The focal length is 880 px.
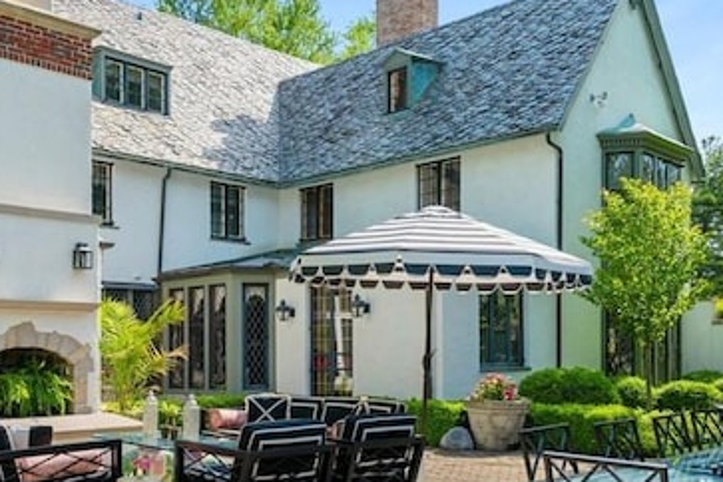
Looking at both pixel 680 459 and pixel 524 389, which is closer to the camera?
pixel 680 459

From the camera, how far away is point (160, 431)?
41.0ft

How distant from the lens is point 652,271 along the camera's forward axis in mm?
15151

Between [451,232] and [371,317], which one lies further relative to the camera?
[371,317]

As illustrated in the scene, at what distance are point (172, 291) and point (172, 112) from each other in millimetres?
4286

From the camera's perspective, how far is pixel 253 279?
18.2m

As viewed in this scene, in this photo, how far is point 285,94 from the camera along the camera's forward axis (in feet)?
79.1

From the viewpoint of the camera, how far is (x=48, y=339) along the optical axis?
1138 cm

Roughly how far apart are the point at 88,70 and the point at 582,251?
977 cm

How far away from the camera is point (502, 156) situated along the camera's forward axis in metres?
17.5

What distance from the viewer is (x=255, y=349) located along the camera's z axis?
18567 mm

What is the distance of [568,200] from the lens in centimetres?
1680

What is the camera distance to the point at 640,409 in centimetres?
1577

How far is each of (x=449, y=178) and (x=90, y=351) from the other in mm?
9036

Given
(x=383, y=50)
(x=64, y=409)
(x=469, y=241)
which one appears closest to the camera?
(x=469, y=241)

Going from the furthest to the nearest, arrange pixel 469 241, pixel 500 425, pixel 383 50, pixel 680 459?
pixel 383 50
pixel 500 425
pixel 469 241
pixel 680 459

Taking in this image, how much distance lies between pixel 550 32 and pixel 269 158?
7.18 m

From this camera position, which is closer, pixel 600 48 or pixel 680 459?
pixel 680 459

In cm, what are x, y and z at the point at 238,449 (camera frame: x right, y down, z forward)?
(-102, 171, 729)

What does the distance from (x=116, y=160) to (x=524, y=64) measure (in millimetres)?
8608

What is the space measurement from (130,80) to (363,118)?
5489 millimetres

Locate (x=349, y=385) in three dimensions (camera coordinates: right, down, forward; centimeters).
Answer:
(-26, 290, 1800)

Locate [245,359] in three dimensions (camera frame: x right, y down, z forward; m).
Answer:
(-2.42, 2.46, 18.37)
